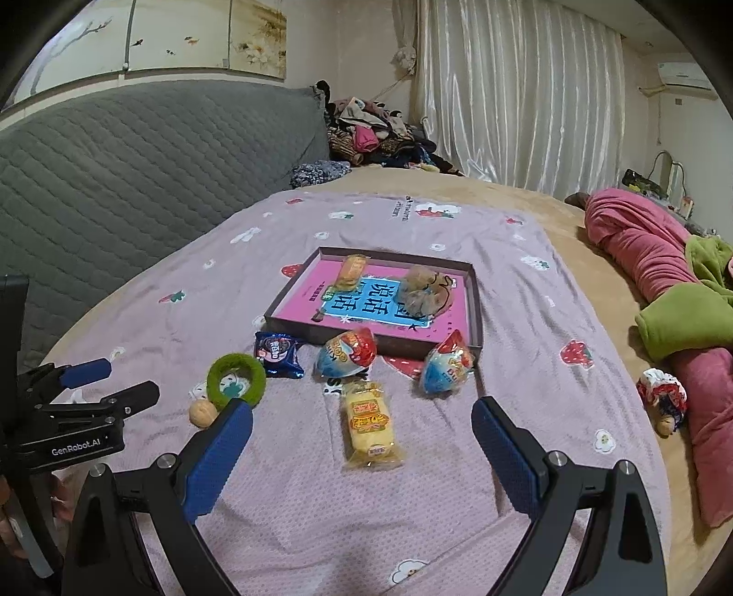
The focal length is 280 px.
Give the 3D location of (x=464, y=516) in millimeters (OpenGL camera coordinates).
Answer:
(87, -169, -189)

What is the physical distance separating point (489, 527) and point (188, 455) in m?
0.240

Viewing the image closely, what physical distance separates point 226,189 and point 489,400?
1053 mm

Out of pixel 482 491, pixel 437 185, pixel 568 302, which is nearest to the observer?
pixel 482 491

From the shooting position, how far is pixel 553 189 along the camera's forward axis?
2047 mm

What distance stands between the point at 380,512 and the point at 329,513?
0.140 ft

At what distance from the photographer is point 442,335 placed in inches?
15.17

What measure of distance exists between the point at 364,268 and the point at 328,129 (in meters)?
1.589

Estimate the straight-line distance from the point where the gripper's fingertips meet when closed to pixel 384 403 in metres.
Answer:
0.150

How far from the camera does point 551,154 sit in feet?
6.066

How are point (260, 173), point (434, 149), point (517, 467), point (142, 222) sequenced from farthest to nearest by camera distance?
point (434, 149) > point (260, 173) > point (142, 222) > point (517, 467)

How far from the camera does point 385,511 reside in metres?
0.196

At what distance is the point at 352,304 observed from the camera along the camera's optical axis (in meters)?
0.447

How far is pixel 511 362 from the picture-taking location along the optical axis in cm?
33.4

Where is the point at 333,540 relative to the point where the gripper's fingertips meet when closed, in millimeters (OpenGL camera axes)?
(-25, -140, -45)

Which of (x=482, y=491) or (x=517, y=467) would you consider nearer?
(x=517, y=467)

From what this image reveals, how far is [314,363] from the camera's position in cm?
35.1

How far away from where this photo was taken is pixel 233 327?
0.400 metres

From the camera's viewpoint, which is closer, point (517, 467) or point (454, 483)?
point (517, 467)

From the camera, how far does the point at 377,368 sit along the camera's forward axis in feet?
1.132

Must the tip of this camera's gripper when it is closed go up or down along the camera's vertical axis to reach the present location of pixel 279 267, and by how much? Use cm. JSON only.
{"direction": "up", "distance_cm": 14.2}

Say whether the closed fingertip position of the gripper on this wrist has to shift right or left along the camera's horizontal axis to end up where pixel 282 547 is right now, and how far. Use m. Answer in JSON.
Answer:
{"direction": "left", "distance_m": 0.068}

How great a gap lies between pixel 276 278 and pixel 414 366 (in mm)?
314

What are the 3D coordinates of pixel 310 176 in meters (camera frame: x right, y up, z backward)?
(-0.256, 0.684, -1.201)

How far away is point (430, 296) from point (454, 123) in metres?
2.334

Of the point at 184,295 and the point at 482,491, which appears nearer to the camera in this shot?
the point at 482,491

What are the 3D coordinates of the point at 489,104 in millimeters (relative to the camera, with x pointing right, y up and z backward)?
(1083, 1866, -1713)
